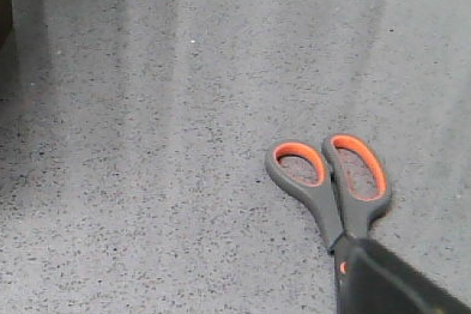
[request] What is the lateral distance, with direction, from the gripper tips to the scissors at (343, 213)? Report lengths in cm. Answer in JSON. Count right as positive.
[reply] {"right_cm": 11}
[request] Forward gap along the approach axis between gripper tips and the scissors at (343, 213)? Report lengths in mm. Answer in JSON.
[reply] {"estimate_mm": 214}
